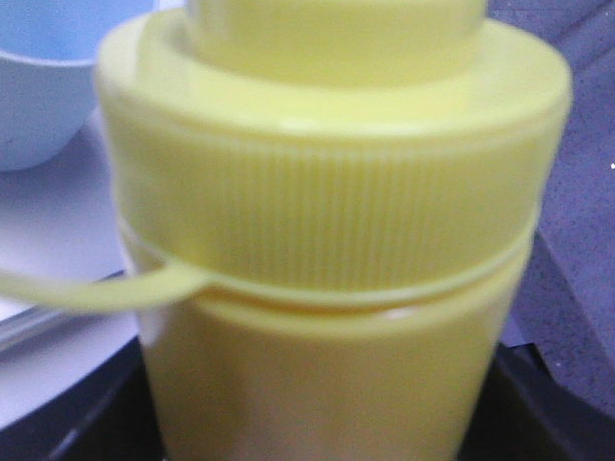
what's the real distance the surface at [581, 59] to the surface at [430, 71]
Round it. approx. 48 cm
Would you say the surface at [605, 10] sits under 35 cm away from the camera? no
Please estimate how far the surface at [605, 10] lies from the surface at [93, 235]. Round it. approx. 64 cm
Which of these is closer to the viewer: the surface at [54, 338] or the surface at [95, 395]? the surface at [95, 395]
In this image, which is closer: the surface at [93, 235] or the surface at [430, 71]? the surface at [430, 71]
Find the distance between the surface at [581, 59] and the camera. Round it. approx. 46 cm
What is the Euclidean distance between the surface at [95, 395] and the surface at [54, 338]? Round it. approx. 16 cm
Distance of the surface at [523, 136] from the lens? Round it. approx. 8 cm
